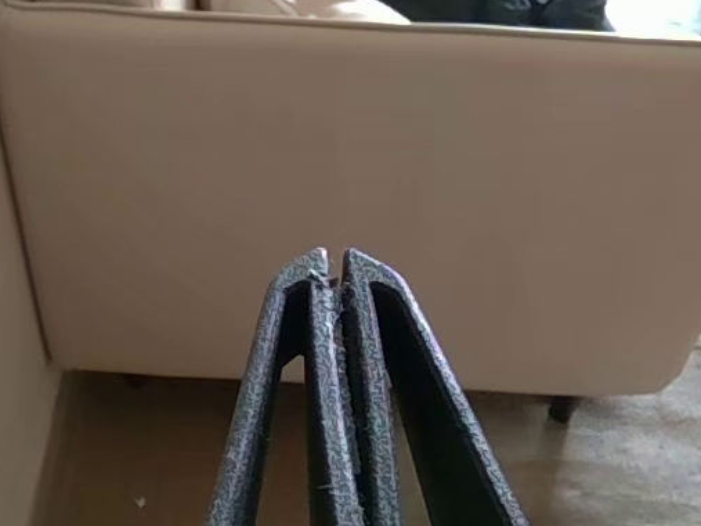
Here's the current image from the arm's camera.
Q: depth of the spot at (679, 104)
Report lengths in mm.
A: Approx. 934 mm.
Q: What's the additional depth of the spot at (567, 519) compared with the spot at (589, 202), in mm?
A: Approx. 270 mm.
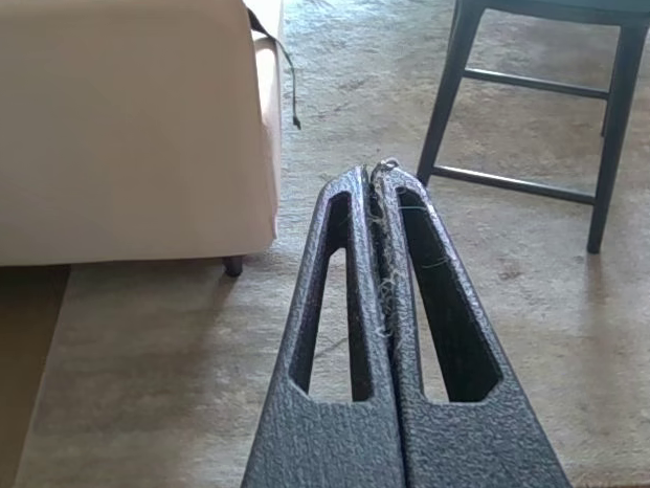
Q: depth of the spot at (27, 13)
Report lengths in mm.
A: Approx. 825 mm.
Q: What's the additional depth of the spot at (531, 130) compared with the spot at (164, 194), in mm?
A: Approx. 519 mm.
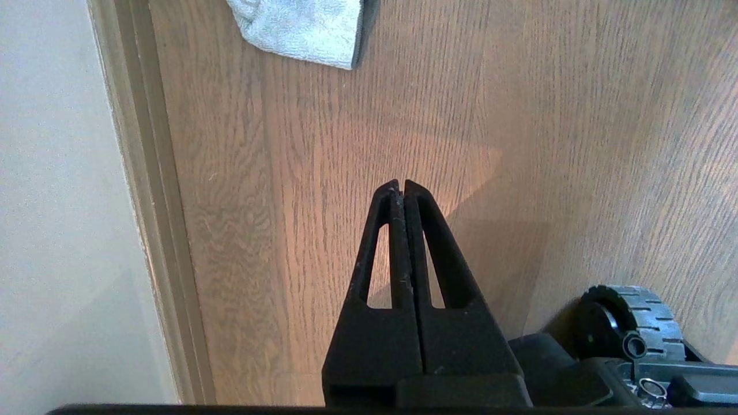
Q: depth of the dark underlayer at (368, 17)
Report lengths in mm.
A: Approx. 414 mm.
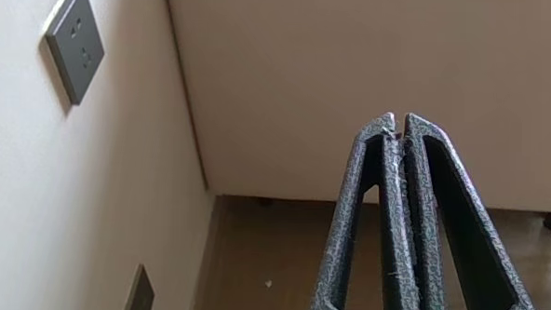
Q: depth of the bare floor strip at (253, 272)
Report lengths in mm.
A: Approx. 1292 mm.
